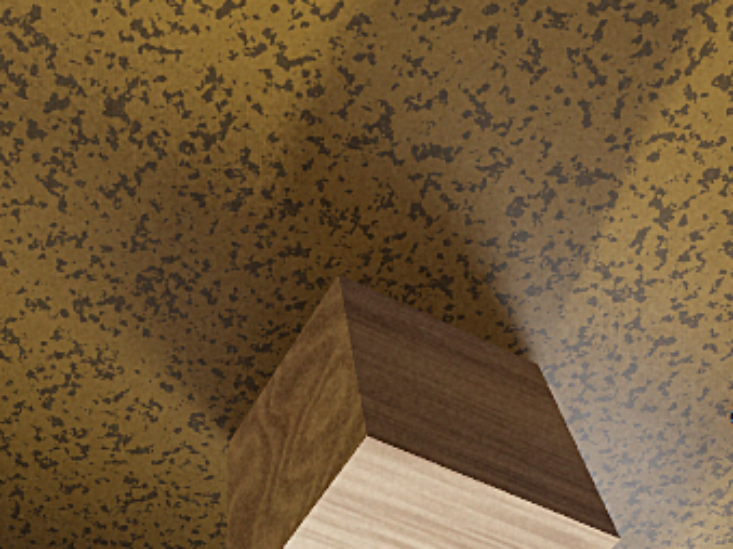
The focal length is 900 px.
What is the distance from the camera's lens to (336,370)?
127mm

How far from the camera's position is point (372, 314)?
5.43 inches

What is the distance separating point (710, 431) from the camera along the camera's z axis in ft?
0.552

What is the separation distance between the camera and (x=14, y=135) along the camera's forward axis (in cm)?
12.5

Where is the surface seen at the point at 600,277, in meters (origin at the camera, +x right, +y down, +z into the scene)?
(0.037, 0.001, 0.149)

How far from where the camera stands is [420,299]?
0.147 meters

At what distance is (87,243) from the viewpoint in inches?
5.32

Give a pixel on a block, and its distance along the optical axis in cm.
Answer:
(416,487), 11.5 cm

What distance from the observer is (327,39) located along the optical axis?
4.89 inches

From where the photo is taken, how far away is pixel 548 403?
0.146 m
